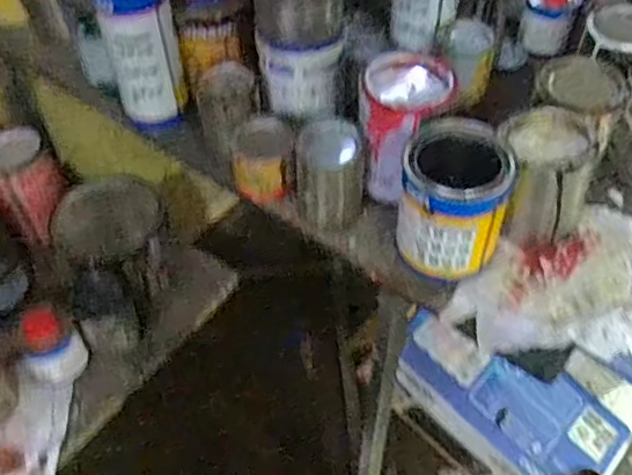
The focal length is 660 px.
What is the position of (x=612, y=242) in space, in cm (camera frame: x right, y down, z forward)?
(31.6, 0.6, 69.7)

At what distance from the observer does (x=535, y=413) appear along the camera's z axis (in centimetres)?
114.7

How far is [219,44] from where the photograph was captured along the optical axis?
80.3 centimetres

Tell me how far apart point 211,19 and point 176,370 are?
91.4 cm

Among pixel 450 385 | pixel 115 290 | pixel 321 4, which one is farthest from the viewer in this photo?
pixel 450 385

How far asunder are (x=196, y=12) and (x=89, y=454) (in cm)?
99.4

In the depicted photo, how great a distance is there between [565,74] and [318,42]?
0.272m

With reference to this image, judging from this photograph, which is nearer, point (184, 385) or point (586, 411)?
point (586, 411)

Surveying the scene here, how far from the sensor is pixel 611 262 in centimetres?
67.9

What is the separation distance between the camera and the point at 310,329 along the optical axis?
1.543 meters

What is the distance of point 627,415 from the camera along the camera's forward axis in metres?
1.183

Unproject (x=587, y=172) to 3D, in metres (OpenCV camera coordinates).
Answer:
(0.269, -0.065, 0.651)

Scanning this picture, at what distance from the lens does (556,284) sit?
26.14 inches

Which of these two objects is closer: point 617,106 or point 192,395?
point 617,106

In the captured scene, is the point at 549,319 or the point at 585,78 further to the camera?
the point at 585,78

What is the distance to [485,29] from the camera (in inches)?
31.38

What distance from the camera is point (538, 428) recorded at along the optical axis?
1.146 metres

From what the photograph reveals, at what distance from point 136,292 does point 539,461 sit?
2.460 ft

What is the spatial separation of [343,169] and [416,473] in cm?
94.6

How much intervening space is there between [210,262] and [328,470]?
71.3 cm

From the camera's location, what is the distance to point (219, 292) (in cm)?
93.6

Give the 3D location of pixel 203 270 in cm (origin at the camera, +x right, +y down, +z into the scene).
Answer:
(-16.0, 4.7, 93.0)

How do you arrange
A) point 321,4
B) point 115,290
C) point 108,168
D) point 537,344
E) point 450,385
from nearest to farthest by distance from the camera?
point 537,344
point 321,4
point 115,290
point 450,385
point 108,168
